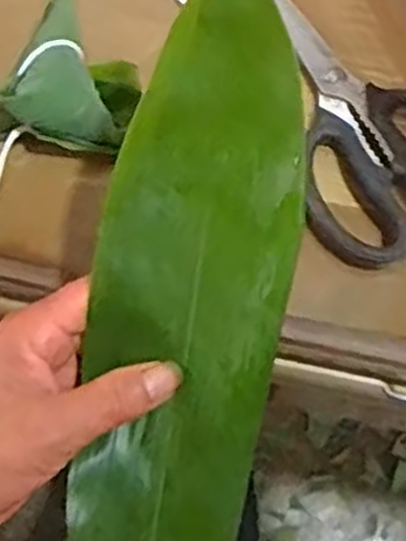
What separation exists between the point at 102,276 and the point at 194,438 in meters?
0.08

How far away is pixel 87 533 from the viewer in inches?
14.31

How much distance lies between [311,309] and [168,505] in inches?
4.81

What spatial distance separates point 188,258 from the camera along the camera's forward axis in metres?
0.35

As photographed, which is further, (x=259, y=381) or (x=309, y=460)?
(x=309, y=460)

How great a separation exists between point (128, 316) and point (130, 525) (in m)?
0.09

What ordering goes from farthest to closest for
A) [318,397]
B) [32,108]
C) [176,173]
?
[318,397] > [32,108] > [176,173]

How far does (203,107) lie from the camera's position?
33.0cm

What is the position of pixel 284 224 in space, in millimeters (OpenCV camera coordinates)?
(33, -19, 346)

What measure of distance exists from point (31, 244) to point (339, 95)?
181mm

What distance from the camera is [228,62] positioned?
1.054 ft

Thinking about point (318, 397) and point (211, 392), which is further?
point (318, 397)

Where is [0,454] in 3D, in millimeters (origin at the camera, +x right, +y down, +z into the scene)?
(-78, 70, 334)

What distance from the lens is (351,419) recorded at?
45.76 inches

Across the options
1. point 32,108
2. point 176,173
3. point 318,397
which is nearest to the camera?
point 176,173

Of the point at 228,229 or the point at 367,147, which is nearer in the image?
the point at 228,229

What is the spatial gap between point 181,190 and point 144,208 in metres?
0.02

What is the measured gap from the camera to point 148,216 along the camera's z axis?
0.35m

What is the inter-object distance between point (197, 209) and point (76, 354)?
85 millimetres

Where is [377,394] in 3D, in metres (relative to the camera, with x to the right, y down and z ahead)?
(0.093, 0.066, 0.463)

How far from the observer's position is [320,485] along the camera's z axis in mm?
1167

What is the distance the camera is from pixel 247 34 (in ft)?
1.03

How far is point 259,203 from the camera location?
0.34 meters
